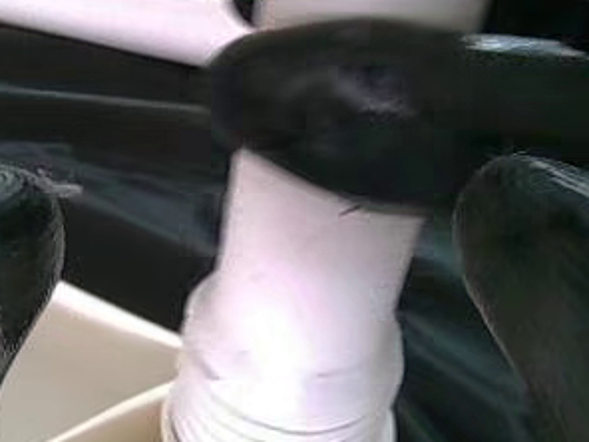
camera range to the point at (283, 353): 17.4 centimetres
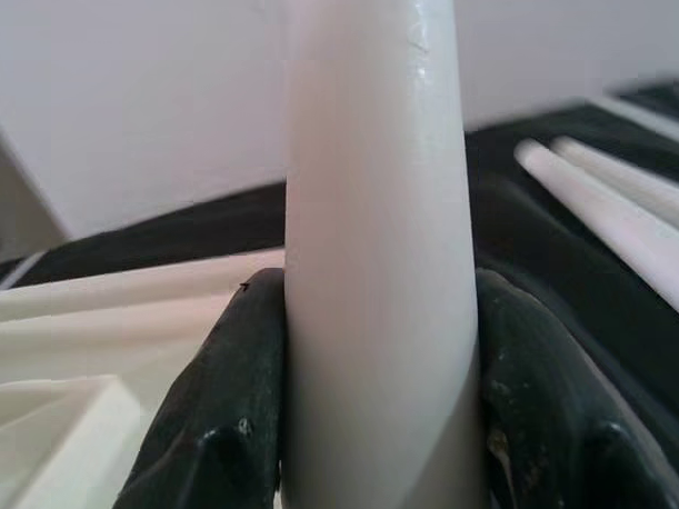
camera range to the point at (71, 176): 51.7 centimetres
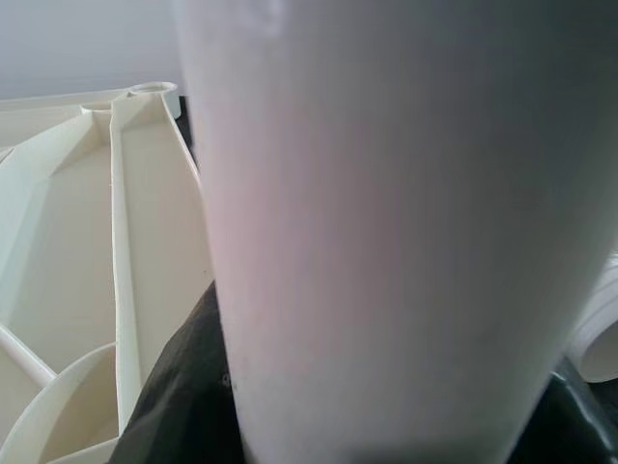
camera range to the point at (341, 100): 4.2 centimetres
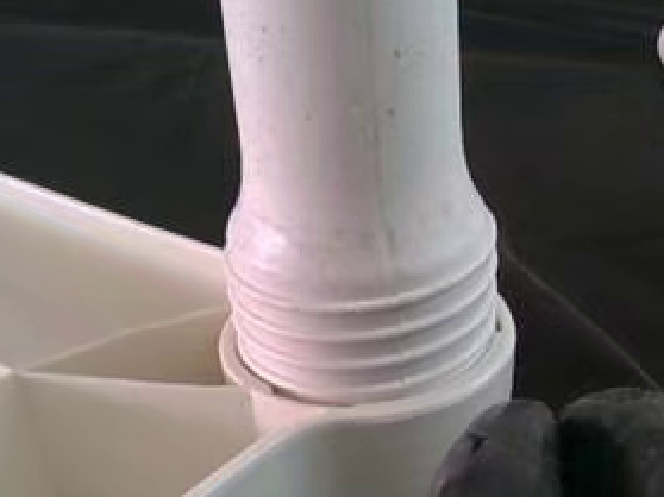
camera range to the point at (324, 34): 12.6 centimetres
